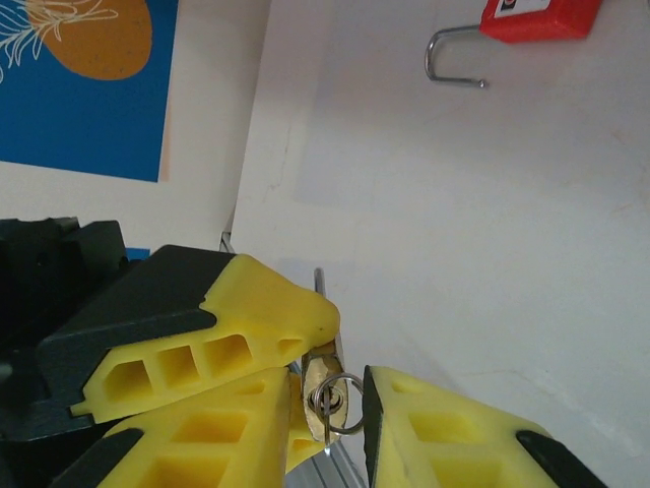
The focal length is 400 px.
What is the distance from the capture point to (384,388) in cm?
7.8

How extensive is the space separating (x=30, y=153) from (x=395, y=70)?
58.0 cm

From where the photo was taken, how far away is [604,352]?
0.149 m

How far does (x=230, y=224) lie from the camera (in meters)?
0.751

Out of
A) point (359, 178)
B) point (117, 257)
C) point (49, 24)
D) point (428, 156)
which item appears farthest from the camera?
point (49, 24)

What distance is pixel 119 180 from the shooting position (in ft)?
2.142

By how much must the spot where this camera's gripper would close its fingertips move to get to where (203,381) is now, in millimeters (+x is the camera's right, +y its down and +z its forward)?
(-32, 1, 7)

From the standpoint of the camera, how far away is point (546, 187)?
0.576 feet

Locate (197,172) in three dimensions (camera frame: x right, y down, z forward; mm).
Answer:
(-218, -125, 694)

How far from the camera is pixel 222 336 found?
0.099 meters

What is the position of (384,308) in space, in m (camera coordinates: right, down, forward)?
(0.043, 0.045, 0.277)

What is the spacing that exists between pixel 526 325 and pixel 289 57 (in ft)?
1.451

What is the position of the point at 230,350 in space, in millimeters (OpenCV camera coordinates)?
(-25, 28, 106)

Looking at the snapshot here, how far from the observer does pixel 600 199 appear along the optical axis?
0.507 ft

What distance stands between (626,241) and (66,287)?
0.631ft

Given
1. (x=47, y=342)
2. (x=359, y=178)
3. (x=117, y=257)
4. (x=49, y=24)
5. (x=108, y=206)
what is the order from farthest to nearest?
1. (x=108, y=206)
2. (x=49, y=24)
3. (x=359, y=178)
4. (x=117, y=257)
5. (x=47, y=342)

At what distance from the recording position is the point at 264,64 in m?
0.599

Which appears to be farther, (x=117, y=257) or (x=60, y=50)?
(x=60, y=50)

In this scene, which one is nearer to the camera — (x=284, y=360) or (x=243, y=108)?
(x=284, y=360)

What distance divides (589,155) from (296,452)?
6.20 inches

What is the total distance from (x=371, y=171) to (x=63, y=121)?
0.532 m

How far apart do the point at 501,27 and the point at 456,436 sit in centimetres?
18.3

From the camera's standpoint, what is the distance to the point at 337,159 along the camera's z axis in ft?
1.179

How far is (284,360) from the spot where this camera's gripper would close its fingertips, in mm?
17

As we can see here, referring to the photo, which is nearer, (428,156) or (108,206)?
(428,156)

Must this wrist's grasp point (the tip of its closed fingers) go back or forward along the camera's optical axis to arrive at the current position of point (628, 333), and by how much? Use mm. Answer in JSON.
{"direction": "forward", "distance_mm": 49}

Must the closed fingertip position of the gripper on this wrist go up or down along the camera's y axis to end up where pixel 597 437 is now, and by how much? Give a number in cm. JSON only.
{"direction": "down", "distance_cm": 3.9}
